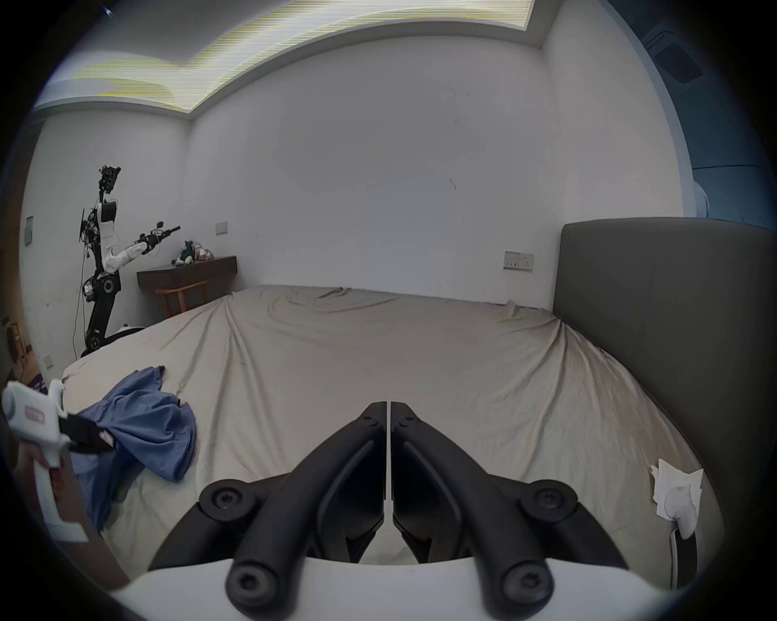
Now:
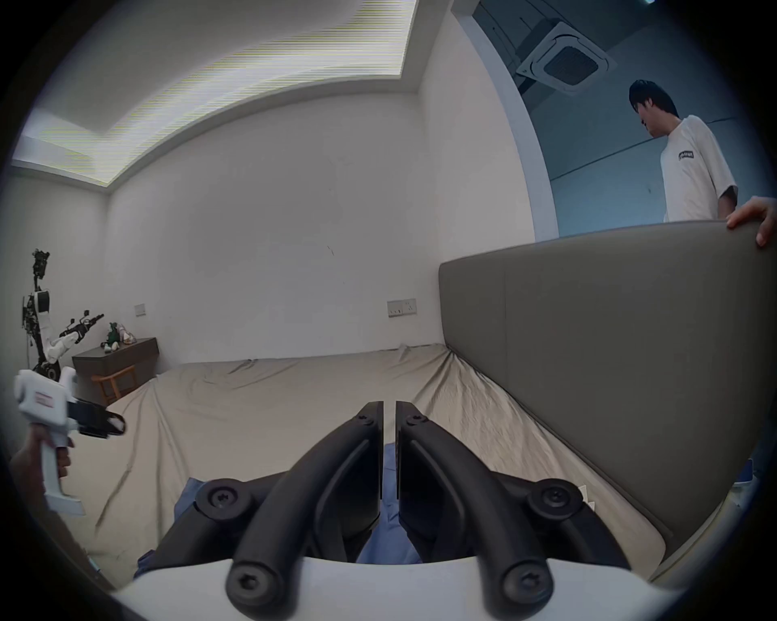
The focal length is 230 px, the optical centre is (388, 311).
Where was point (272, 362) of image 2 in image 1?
[368, 294]
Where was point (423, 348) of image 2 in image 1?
[531, 310]
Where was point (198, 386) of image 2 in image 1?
[281, 306]
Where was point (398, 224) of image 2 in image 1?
[525, 174]
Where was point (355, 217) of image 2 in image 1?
[482, 156]
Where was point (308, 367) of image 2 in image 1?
[410, 304]
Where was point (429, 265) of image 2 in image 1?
[551, 223]
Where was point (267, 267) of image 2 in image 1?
[378, 193]
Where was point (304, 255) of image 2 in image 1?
[422, 185]
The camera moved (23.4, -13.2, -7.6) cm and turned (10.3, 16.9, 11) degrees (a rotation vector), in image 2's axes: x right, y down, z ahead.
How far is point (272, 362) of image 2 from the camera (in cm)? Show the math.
Same point in image 1: (368, 294)
Lens distortion: too large to triangulate
Depth ~ 131.8 cm
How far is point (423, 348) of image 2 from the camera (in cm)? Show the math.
Same point in image 1: (531, 310)
Lens distortion: too large to triangulate
Depth ~ 139.3 cm
